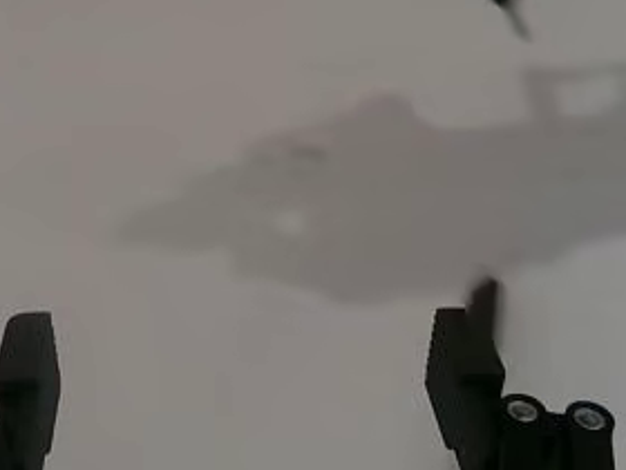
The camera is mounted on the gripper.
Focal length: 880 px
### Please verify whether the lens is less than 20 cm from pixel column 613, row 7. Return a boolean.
false

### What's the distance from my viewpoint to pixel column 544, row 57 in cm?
43.0 cm

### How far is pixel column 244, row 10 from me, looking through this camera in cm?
50.4 cm

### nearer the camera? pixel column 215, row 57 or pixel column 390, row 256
pixel column 390, row 256

